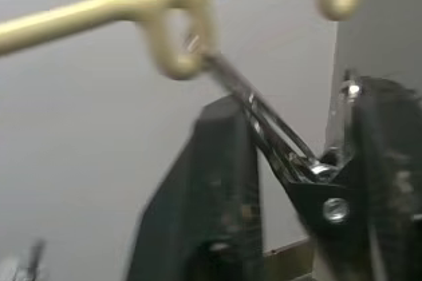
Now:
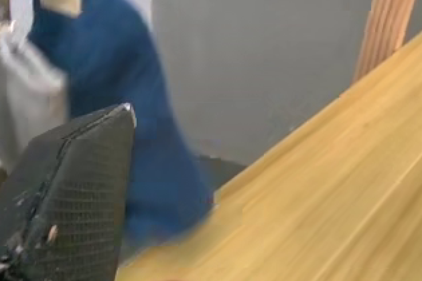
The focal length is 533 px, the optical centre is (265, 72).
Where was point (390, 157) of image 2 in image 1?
out of view
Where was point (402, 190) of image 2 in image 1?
out of view
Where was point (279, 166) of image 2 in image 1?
out of view
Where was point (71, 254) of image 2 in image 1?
on the gripper
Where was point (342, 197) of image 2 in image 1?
out of view
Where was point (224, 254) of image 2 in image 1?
out of view
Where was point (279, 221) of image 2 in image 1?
out of view
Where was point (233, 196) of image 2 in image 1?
out of view
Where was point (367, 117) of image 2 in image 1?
out of view
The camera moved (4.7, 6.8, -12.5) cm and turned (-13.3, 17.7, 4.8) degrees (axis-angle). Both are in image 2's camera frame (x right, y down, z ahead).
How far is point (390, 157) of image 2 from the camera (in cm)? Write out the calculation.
Match in image 1: out of view, so can't triangulate
Estimated depth ≈ 42.5 cm
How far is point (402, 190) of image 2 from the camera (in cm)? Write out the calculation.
Match in image 1: out of view, so can't triangulate
Estimated depth ≈ 39.6 cm
